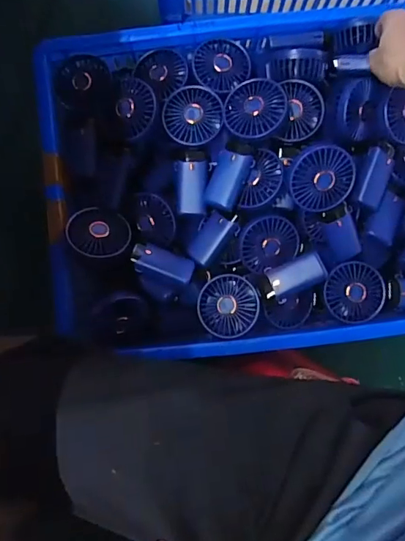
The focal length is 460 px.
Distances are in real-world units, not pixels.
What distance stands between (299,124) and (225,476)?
0.478m

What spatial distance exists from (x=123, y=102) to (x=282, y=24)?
0.907 ft

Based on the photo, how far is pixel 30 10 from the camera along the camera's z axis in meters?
1.054

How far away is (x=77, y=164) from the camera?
2.222 ft

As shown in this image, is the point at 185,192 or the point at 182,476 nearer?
the point at 182,476

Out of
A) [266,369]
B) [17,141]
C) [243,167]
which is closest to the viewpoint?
[243,167]

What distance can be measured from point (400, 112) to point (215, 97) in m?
0.256

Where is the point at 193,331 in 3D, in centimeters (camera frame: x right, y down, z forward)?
(-1.3, 9.1, 70.5)

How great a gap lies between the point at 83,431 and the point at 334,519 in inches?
8.47

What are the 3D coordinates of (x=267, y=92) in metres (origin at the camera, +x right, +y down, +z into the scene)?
(0.088, -0.241, 0.611)

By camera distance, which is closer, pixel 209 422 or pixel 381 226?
pixel 209 422

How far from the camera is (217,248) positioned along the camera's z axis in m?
0.659

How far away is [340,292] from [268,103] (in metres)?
0.283

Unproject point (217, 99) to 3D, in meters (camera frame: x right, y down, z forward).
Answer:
(0.021, -0.245, 0.646)

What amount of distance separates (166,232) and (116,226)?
72 millimetres

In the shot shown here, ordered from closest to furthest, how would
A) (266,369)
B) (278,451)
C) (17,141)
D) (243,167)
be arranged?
(278,451)
(243,167)
(266,369)
(17,141)

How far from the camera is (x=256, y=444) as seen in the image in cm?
40.3

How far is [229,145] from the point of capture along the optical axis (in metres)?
0.625

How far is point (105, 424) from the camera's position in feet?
1.350

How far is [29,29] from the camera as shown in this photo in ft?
3.482

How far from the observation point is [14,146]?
111.2 centimetres

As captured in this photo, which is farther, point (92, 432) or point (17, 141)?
point (17, 141)

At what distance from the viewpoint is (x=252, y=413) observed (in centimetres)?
40.9
